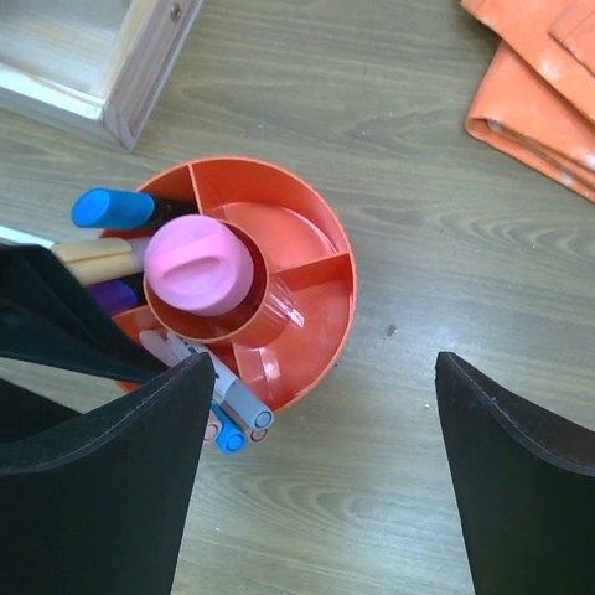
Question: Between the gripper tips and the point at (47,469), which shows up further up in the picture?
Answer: The gripper tips

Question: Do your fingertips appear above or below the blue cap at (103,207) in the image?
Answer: Below

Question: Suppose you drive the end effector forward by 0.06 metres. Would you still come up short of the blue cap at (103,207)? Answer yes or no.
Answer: Yes

